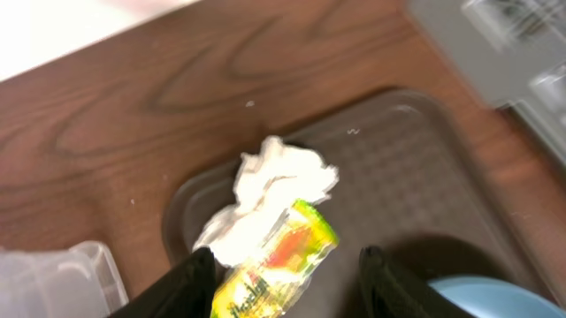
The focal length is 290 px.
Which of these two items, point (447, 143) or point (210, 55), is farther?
point (210, 55)

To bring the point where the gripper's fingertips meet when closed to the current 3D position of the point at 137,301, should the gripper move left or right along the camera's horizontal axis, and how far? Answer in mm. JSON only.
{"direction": "left", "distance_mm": 31}

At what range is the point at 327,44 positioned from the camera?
32.3cm

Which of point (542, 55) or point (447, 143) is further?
point (447, 143)

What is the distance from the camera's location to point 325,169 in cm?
26.6

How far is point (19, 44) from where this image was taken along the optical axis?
0.942ft

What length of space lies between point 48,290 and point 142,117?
17.3 centimetres

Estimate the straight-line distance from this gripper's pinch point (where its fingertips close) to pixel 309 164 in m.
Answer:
0.17

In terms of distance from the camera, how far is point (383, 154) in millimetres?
290

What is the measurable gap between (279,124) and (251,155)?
44 millimetres

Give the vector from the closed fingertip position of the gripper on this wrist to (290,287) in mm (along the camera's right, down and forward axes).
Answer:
(6, 79, 157)

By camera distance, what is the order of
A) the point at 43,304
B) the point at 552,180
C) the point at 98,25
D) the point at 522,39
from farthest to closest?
the point at 98,25 > the point at 552,180 > the point at 522,39 > the point at 43,304

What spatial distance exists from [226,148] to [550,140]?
31.1cm

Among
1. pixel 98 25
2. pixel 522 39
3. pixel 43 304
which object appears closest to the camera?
pixel 43 304

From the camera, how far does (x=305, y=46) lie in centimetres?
32.2

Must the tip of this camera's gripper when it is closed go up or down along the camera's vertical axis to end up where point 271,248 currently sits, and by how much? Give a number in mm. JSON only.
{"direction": "down", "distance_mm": 43}

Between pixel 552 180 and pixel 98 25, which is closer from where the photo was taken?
pixel 552 180

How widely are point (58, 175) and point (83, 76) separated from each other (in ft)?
0.36

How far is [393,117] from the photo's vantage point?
11.79 inches

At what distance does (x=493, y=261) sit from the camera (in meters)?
0.26

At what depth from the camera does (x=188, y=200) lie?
0.903 ft

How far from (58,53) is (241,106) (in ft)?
0.70

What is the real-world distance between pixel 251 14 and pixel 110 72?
17.1 cm

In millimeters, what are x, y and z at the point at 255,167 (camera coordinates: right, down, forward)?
(-27, 7, 257)

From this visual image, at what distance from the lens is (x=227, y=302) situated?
237 millimetres

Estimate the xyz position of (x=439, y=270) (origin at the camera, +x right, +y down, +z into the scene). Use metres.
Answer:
(0.142, 0.102, 0.261)

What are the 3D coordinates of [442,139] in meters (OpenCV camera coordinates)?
(0.162, -0.021, 0.293)
